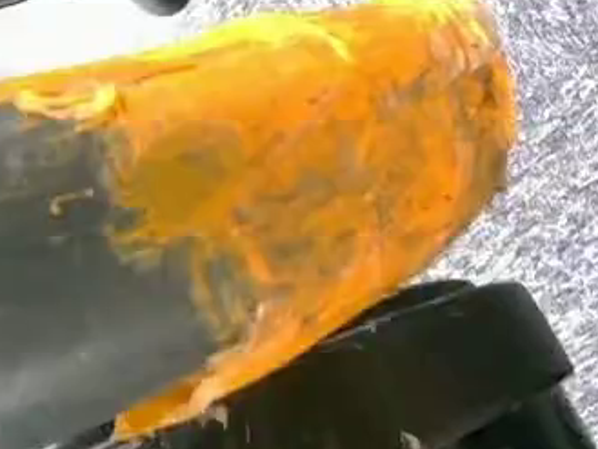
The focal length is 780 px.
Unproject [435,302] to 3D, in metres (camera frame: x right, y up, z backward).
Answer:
(0.018, -0.010, -0.103)

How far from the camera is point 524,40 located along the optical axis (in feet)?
1.926

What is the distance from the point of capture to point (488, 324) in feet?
0.347

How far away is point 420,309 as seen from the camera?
0.101 meters

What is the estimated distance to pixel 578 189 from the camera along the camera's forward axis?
576 mm

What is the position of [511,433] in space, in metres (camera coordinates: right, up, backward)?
(0.027, -0.026, -0.100)

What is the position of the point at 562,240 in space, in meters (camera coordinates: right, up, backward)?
(0.199, -0.012, -0.593)

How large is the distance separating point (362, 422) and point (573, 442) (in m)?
0.037

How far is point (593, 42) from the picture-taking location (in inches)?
21.54

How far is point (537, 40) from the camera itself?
579 mm

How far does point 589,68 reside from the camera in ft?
1.817

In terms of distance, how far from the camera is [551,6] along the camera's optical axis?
0.565 metres

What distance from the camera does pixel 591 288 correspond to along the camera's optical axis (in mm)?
582
